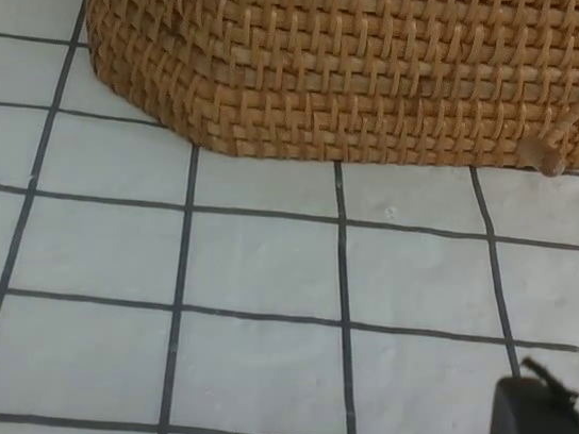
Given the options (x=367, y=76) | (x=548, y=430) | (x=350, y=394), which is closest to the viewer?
(x=548, y=430)

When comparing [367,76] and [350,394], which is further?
[367,76]

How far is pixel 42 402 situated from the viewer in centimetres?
23.7

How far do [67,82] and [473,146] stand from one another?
0.453 ft

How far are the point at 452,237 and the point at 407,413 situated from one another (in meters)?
0.070

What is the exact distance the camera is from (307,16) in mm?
277

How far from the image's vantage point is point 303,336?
0.264 m

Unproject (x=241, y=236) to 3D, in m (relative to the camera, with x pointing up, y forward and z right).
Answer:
(-0.006, 0.287, -0.014)

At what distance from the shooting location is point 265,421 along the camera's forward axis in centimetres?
24.3

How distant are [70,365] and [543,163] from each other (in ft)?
0.568

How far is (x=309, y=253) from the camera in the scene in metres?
0.287

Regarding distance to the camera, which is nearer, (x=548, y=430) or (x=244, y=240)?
(x=548, y=430)

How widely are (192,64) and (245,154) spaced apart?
36mm

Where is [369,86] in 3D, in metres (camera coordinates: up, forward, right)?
(0.040, 0.296, 0.025)

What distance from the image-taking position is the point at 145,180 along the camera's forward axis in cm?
29.7

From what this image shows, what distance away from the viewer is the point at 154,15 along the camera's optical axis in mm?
291

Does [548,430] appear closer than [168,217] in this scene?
Yes

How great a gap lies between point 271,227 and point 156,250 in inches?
1.44

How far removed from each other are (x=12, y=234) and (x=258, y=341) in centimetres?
7.7

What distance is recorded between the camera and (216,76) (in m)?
0.290

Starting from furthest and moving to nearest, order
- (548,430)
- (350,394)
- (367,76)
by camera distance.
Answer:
(367,76), (350,394), (548,430)

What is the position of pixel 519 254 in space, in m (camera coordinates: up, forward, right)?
(-0.012, 0.302, 0.072)

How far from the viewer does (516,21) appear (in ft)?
0.939
